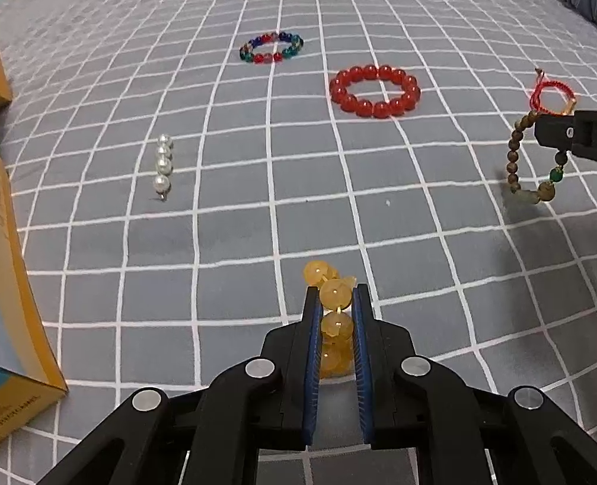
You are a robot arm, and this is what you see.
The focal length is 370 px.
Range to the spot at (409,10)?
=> 40.4 cm
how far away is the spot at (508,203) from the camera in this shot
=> 22.2 cm
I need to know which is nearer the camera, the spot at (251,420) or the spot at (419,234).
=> the spot at (251,420)
